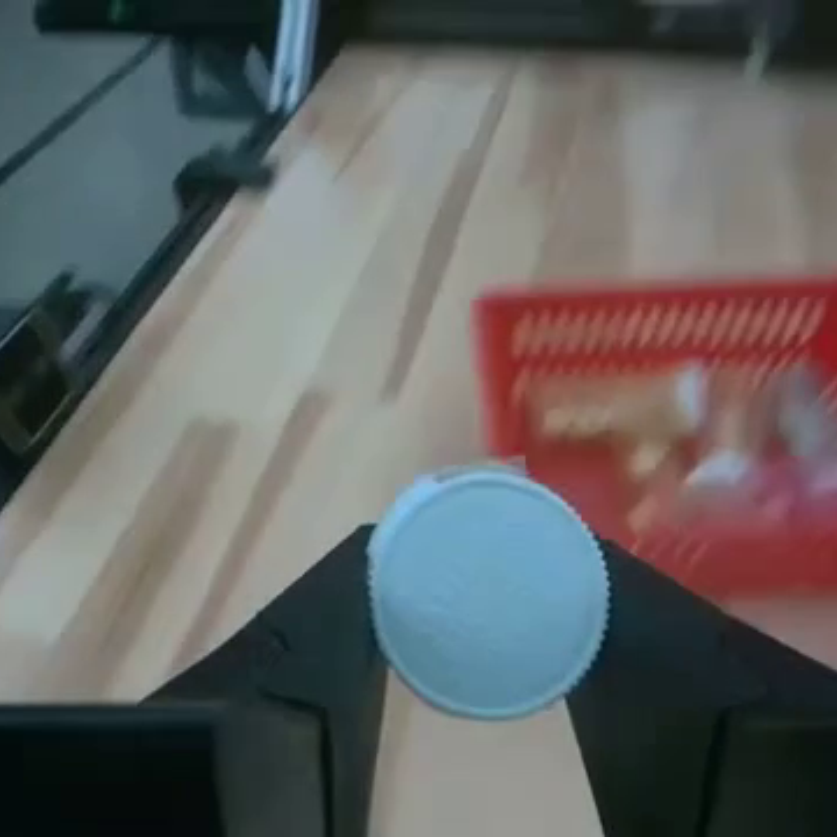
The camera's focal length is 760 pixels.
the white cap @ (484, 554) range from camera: 80 millimeters.
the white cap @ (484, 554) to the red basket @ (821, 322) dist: 271 millimeters.
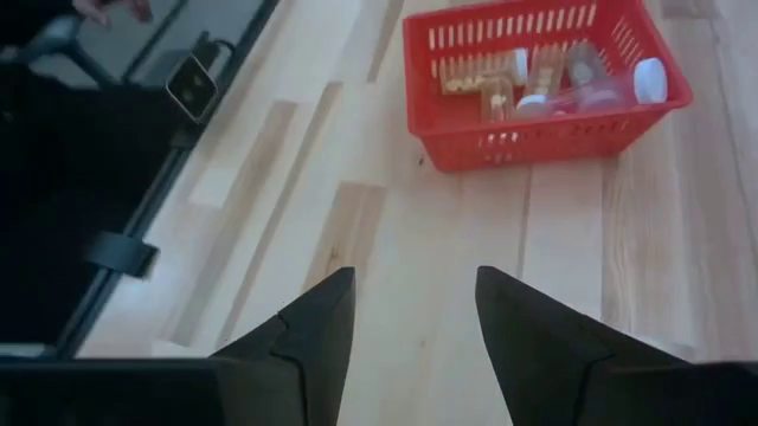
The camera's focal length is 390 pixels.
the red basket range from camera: 287 millimeters.
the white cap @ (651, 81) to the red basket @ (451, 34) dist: 137 millimeters.
